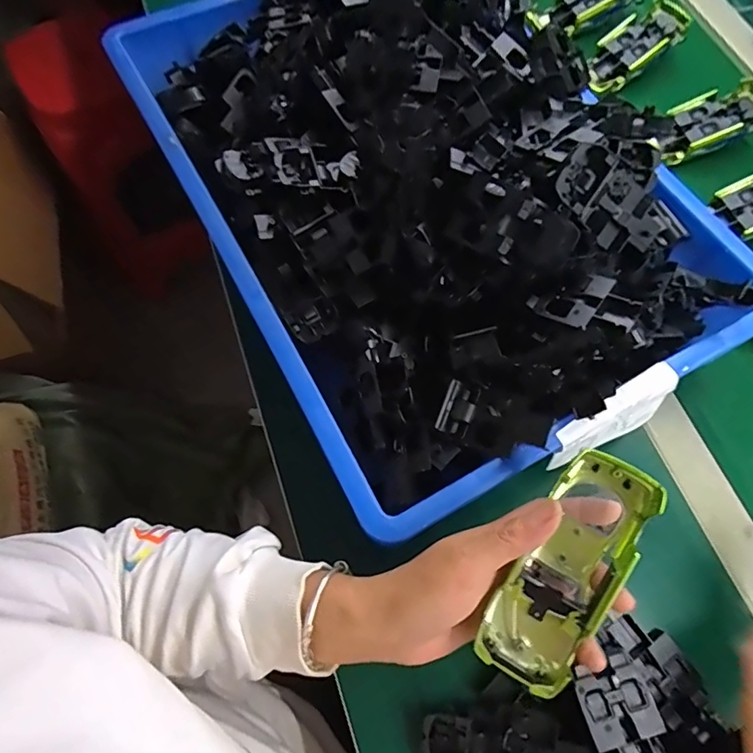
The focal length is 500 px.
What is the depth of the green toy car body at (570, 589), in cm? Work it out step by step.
Opposite edges: (629, 465), (509, 677)
Physical size ≈ 14.0 cm
Apparent size = √((629 - 509)² + (677 - 465)²) = 244 px
Depth = focal length × physical size / apparent size = 500 × 14.0 / 244 = 28.7 cm
